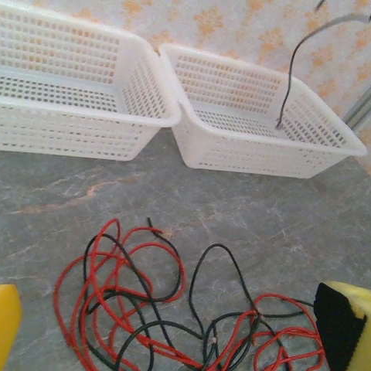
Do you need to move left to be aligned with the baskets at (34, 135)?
yes

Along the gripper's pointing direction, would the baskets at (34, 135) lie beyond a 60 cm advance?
no

